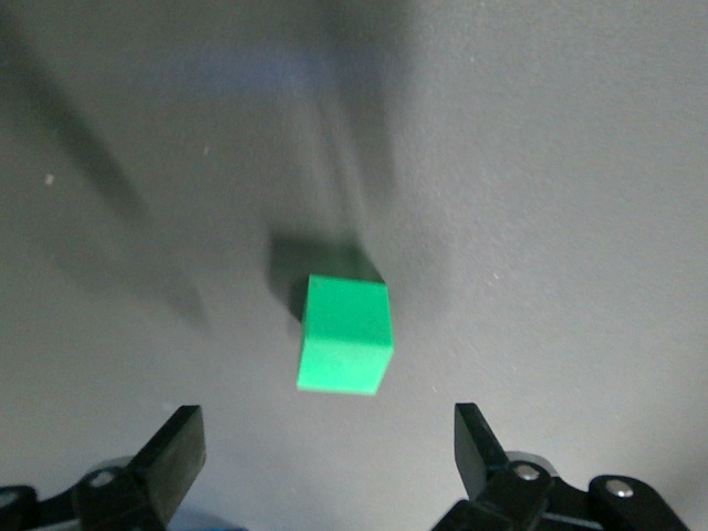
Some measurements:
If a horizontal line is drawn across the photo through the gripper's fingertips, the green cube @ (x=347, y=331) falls above it.
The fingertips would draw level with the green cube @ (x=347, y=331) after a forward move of 8 millimeters.
